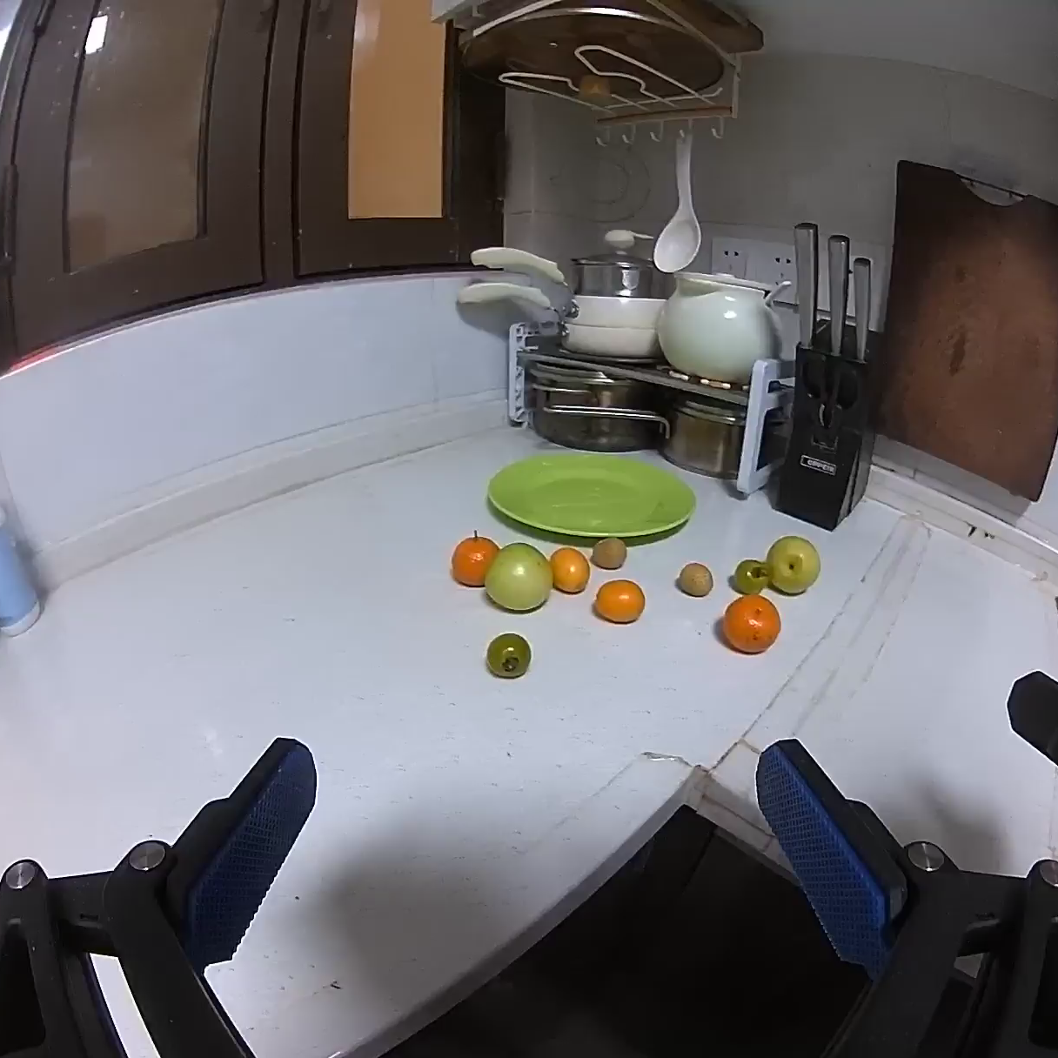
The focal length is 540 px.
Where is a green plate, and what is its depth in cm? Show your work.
Location: (568, 492)
Edge pixels: (488, 488), (695, 503)
Size in the image = sqrt((695 - 488)^2 + (503 - 488)^2) = 208 px
Physical size ≈ 22.1 cm
Depth = focal length * physical size / size in the image = 540 * 22.1 / 208 = 57.4 cm
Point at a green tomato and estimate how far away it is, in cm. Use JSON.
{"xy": [510, 653], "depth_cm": 33.8}
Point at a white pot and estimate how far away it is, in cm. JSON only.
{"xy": [718, 327], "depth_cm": 52.8}
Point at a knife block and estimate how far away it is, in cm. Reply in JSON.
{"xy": [825, 472], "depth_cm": 52.8}
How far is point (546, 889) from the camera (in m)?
0.221
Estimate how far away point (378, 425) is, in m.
0.676
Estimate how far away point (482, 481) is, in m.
0.629
